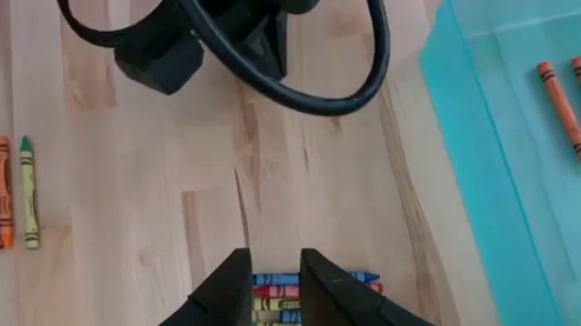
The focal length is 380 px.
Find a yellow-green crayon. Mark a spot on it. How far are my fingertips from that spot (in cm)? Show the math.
Where the fingertips would meet: at (283, 270), depth ~ 10.9 cm
Yellow-green crayon: at (27, 151), depth ~ 30.2 cm
Forward = object depth - fingertip depth = 30.2 - 10.9 = 19.3 cm
Right of the fingertips ~ -18.4 cm
Down from the fingertips ~ -6.2 cm
Distance = sqrt(forward**2 + right**2 + down**2) = sqrt(19.3**2 + (-18.4)**2 + (-6.2)**2) = 27.4 cm
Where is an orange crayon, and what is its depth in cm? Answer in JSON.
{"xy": [566, 113], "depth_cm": 28.6}
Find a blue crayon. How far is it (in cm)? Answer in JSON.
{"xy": [267, 279], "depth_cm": 27.6}
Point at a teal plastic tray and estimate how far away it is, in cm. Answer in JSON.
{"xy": [545, 208], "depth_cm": 28.2}
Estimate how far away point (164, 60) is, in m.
0.21
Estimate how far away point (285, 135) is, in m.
0.30
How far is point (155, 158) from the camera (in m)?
0.30
